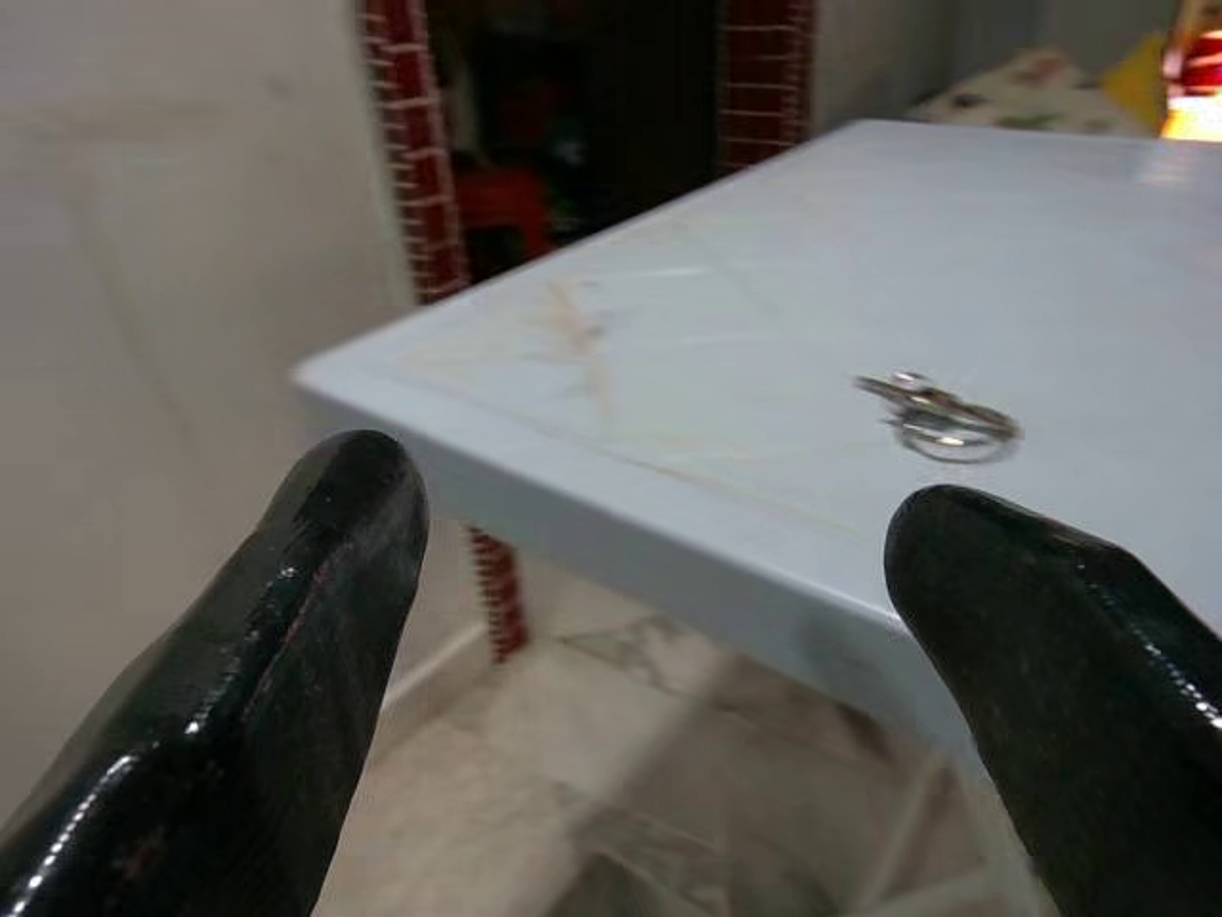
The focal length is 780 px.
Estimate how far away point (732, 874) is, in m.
0.858
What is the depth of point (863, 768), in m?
0.953
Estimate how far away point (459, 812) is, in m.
0.943
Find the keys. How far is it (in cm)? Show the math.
Pixel: (934, 413)
Opposite edges: (855, 384), (1005, 455)
Size in the image = √((1005 − 855)² + (455 − 384)²) = 166 px
True size ≈ 7.1 cm
Depth = focal length × true size / size in the image = 780 × 7.1 / 166 = 33.4 cm
